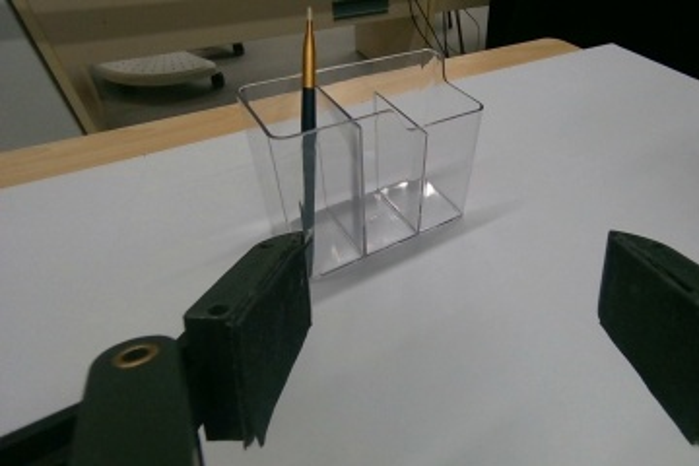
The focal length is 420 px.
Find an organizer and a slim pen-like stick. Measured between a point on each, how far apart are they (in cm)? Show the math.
Organizer: pixel (393, 140), depth ~ 22.5 cm
Slim pen-like stick: pixel (309, 103), depth ~ 23.0 cm
Offset in the image plane ~ 5.1 cm
Depth offset = 23.0 - 22.5 = 0.5 cm
Distance = sqrt(offset in the image plane**2 + depth offset**2) = sqrt(5.1**2 + 0.5**2) = 5.1 cm
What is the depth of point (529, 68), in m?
0.512
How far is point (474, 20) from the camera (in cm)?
200.6
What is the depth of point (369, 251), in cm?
27.3
